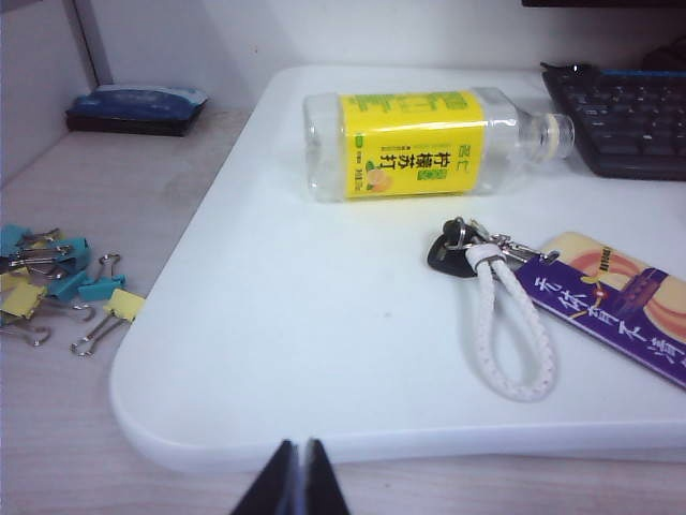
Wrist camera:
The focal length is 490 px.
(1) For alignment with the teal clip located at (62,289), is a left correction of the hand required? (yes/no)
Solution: yes
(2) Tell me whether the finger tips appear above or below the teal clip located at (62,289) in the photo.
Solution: In the photo, the finger tips are below the teal clip located at (62,289).
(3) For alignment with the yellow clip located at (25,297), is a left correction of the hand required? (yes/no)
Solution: yes
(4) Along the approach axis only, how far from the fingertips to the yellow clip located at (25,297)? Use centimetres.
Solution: The yellow clip located at (25,297): 19.2 centimetres.
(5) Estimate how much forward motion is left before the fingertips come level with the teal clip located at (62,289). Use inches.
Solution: Looks like 7.9 inches.
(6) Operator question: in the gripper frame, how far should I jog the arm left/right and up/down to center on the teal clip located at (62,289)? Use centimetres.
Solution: The in-plane displacement from the gripper axis to the teal clip located at (62,289) amounts to 17.9 centimetres to the left and 9.0 centimetres down.
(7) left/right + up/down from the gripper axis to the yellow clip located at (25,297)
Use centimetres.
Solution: Move the gripper 20.0 centimetres to the left and 9.2 centimetres down.
